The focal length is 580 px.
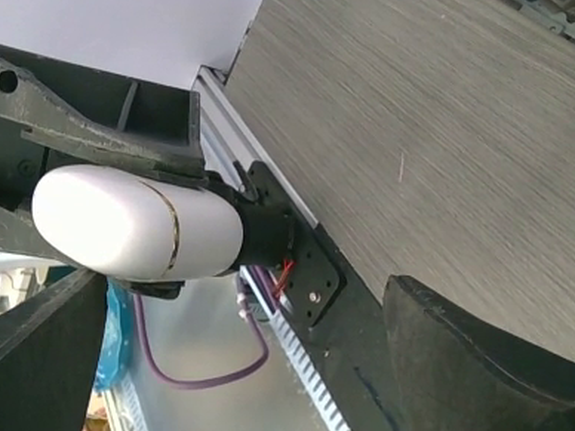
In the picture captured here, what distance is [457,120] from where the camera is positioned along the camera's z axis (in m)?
0.451

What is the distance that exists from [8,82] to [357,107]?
0.394 meters

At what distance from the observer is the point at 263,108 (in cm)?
66.7

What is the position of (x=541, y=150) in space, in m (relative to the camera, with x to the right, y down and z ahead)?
(0.168, -0.043, 0.394)

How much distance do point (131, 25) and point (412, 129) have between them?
1.327 ft

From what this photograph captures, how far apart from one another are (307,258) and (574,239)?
0.254m

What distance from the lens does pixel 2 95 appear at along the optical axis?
0.179 metres

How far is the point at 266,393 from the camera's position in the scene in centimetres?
61.7

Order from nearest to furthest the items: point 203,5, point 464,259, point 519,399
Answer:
point 519,399 < point 464,259 < point 203,5

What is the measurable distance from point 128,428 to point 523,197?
733mm

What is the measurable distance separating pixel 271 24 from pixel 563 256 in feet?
1.397

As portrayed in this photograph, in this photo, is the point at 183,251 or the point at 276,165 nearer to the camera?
the point at 183,251

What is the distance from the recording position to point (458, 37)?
0.456m

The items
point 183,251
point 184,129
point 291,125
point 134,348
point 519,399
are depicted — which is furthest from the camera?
point 134,348

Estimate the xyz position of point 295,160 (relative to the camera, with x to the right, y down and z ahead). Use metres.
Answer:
(0.008, -0.058, 0.612)

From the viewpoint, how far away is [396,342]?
0.449ft

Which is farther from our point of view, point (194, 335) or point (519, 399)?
point (194, 335)

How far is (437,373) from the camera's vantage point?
10.6 centimetres

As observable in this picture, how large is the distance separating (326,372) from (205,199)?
428 mm

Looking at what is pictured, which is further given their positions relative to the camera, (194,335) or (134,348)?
(134,348)

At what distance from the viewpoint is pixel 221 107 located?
2.419 feet

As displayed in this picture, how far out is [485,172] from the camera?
1.404ft

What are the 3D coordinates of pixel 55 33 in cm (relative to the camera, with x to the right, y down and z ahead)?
(-27.5, -21.6, 67.0)
